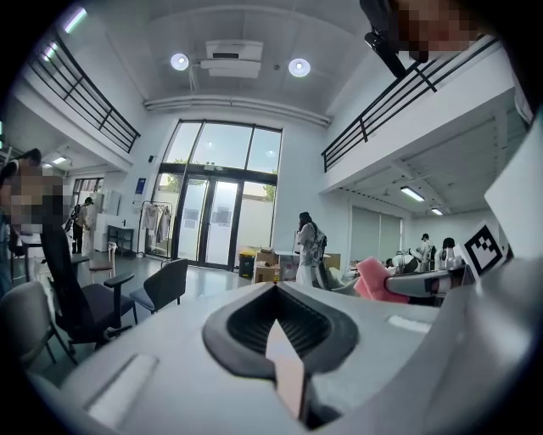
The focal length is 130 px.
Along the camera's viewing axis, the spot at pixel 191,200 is 295 centimetres out.
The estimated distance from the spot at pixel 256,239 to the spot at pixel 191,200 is 197 centimetres.
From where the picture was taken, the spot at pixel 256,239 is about 320 centimetres away.
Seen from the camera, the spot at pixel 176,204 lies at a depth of 284 centimetres.
